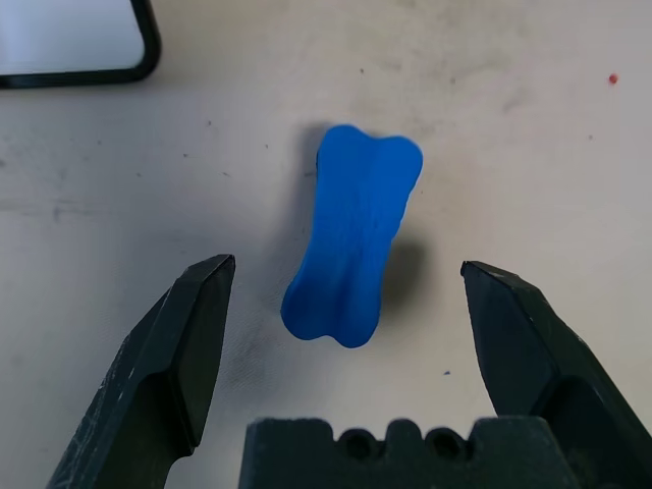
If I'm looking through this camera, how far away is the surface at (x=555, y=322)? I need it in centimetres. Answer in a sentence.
In this image, the depth of the surface at (x=555, y=322) is roughly 8.8 cm.
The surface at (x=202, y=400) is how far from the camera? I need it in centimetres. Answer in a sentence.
The distance between the lens and the surface at (x=202, y=400) is 8.8 cm.
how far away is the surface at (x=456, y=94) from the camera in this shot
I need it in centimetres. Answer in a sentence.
The camera is separated from the surface at (x=456, y=94) by 12.9 cm.
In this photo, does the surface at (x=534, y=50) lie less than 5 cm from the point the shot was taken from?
no
